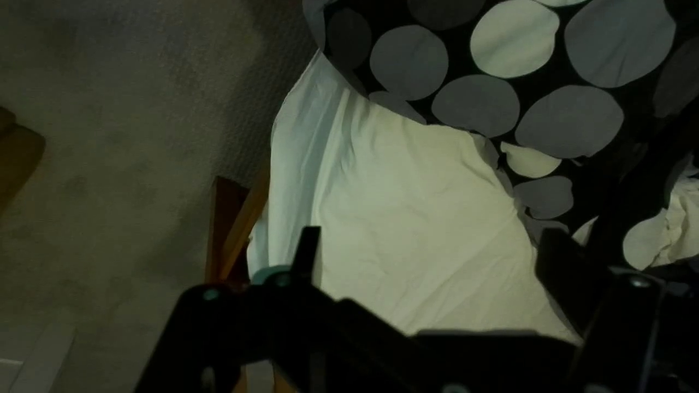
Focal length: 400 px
### Estimate the distance between the camera and the point at (x=569, y=54).
a) 45.9 centimetres b) 28.2 centimetres
a) 45.9 centimetres

### Is the separation between the point at (x=181, y=66) and the camera under 70 centimetres?
a) No b) Yes
a) No

### Please tell me the depth of the point at (x=507, y=224) as seen from the camera.
a) 74.2 centimetres b) 36.3 centimetres
a) 74.2 centimetres

### Compared with the point at (x=227, y=36), is the point at (x=318, y=158) closer to the camera?
a) No b) Yes
b) Yes

### In this picture, how far from the camera is the point at (x=601, y=34)?
a) 23.5 centimetres b) 157.8 centimetres c) 83.7 centimetres d) 44.4 centimetres
d) 44.4 centimetres

